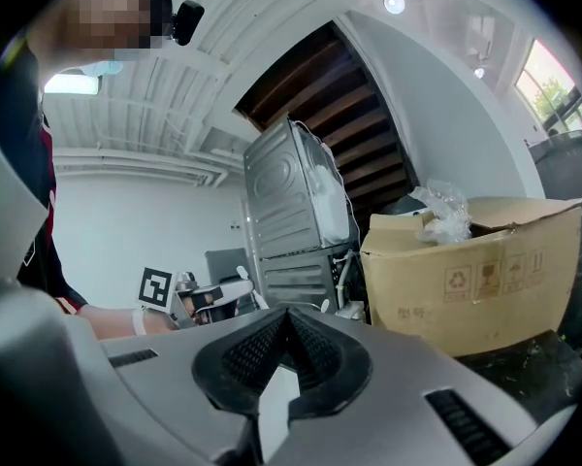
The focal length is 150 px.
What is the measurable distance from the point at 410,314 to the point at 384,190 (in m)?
2.051

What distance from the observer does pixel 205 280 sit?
1814 millimetres

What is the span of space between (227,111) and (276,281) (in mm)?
1625

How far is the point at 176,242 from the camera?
1.677 metres

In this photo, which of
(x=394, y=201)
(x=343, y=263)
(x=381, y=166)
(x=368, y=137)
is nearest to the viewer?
(x=343, y=263)

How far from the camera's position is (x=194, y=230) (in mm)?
1886

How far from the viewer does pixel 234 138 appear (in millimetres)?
1773

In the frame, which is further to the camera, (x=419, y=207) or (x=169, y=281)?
(x=419, y=207)

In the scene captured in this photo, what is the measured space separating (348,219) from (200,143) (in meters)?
1.849

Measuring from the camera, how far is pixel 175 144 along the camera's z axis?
1.505 m

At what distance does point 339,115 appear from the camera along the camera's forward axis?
117.6 cm

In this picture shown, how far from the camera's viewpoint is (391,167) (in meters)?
1.455

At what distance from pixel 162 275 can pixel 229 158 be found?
206.1cm

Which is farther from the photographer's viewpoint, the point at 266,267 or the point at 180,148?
the point at 180,148

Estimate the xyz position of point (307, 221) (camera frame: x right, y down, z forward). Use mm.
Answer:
(81, -53, 693)

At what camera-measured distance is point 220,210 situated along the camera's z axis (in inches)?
88.50

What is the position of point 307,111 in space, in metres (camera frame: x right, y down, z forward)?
(0.168, -1.245, 1.243)

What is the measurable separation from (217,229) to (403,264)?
2.344 meters

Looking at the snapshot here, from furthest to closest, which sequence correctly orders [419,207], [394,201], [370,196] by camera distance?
1. [370,196]
2. [394,201]
3. [419,207]

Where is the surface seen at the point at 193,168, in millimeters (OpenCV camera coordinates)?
(-1360, -899, 1742)

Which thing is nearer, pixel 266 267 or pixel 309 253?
pixel 309 253

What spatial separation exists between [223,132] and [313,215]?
1.867 m

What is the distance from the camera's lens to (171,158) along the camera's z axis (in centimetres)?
143.8
